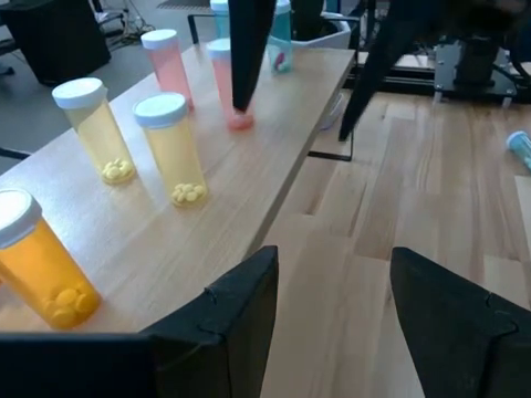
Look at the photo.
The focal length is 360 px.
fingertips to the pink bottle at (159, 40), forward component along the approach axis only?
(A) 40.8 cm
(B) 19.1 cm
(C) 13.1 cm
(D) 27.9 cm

(B)

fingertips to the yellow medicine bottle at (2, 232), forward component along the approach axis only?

1.0 cm

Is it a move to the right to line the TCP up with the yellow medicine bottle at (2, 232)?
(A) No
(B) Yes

(A)

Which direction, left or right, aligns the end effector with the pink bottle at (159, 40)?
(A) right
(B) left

(B)

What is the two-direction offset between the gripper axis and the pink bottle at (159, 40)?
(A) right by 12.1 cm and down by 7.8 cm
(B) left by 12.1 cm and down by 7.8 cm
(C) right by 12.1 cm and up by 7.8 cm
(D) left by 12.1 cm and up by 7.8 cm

(D)

